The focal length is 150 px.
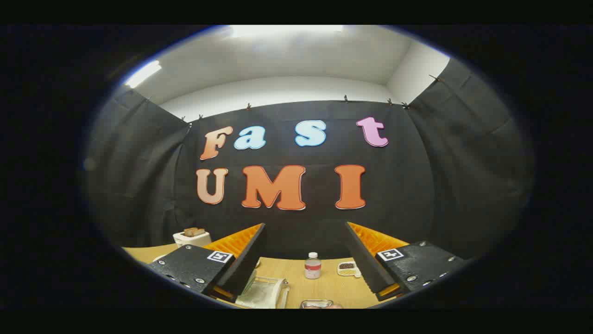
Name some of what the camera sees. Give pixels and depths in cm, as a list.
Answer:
- white cap (313, 255): 41.7 cm
- wooden table (324, 285): 35.1 cm

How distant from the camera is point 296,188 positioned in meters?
0.678

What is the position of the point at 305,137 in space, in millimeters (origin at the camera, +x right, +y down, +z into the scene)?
(22, -205, 734)

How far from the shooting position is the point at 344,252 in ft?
1.899

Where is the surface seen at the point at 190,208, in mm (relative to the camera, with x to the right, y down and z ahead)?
(-678, 252, 727)

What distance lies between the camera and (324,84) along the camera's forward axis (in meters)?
1.358

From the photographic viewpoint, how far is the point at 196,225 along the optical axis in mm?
699

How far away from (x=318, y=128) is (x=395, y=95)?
144.2cm

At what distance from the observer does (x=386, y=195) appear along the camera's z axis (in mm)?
622

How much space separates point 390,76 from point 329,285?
2280 millimetres

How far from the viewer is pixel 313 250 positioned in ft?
1.958

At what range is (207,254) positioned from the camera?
6.7 cm

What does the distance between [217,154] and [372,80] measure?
76.23 inches

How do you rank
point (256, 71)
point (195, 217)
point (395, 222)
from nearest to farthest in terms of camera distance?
point (395, 222) → point (195, 217) → point (256, 71)

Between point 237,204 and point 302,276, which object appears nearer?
point 302,276

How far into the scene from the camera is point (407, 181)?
2.028ft

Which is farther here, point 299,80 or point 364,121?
point 299,80

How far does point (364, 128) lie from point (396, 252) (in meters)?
0.761
